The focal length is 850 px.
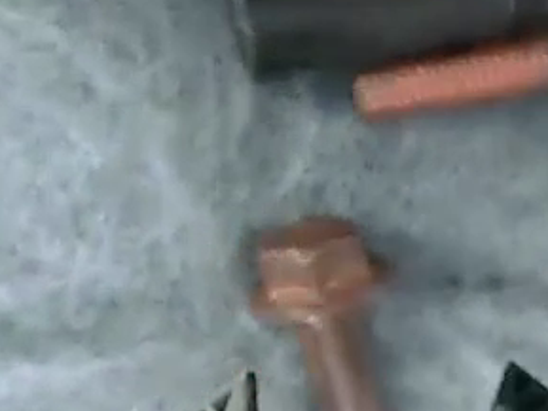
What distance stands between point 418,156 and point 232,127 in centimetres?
2.8

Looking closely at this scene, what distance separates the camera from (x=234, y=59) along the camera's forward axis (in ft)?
0.41

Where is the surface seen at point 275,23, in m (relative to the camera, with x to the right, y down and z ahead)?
(0.000, -0.022, 0.109)

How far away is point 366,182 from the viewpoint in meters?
0.13

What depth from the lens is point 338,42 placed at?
111 millimetres

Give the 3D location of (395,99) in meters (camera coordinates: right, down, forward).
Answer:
(0.017, -0.015, 0.121)

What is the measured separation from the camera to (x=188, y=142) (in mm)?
127

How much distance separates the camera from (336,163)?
0.423 ft

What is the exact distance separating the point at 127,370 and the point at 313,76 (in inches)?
2.05

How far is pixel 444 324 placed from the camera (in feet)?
0.44

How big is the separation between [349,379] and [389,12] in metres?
0.05

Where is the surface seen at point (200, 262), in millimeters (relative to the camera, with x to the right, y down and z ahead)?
(-11, 9, 129)

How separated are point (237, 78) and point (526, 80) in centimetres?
4.1

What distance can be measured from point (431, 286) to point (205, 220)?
1.45 inches

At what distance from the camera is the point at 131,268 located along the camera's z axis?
0.13 m

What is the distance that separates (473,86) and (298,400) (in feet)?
0.18

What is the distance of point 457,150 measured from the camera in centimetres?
13.1

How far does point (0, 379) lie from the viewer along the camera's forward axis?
129 millimetres
